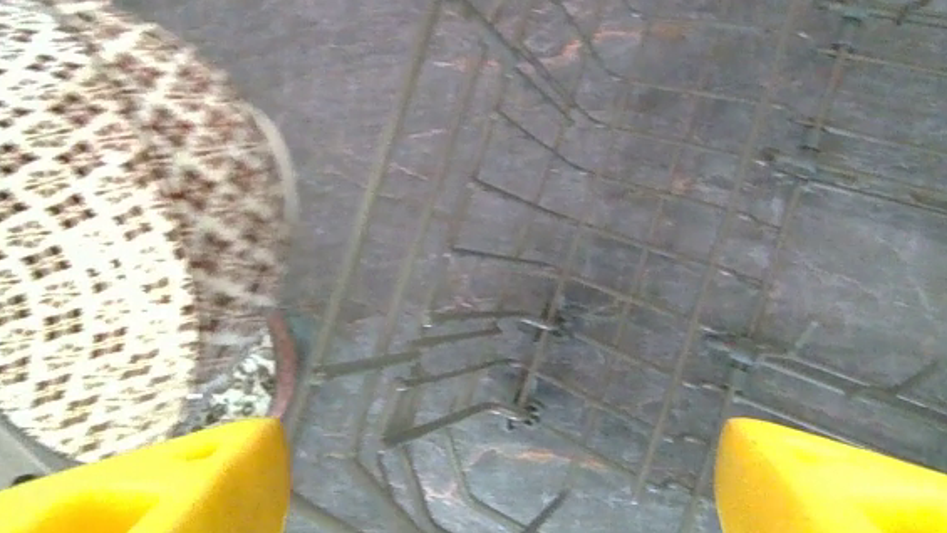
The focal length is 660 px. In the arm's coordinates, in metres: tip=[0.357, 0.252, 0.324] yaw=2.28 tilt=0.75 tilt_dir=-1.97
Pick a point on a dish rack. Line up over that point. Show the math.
Dish rack: at (696, 190)
Going straight down, the gripper lands at: (705, 364)
Error right in the image ~ 0.000 m
Error up in the image ~ 0.100 m
Image right, in the arm's axes = (cos(yaw), sin(yaw)) = (cos(2.28), sin(2.28)) = (-0.651, 0.759)
Image up, in the arm's axes = (-sin(yaw), cos(yaw)) = (-0.759, -0.651)
Move = error right * image right + error up * image up = 0.000 * (-0.651, 0.759) + 0.100 * (-0.759, -0.651) = (-0.076, -0.065) m
Target = tip + move = (0.357, 0.252) + (-0.076, -0.065) = (0.281, 0.187) m
Length of the move = sqrt((-0.076)**2 + (-0.065)**2) = 0.100 m
Lined up before the move (within 0.02 m)? 0.100 >= 0.02, so no
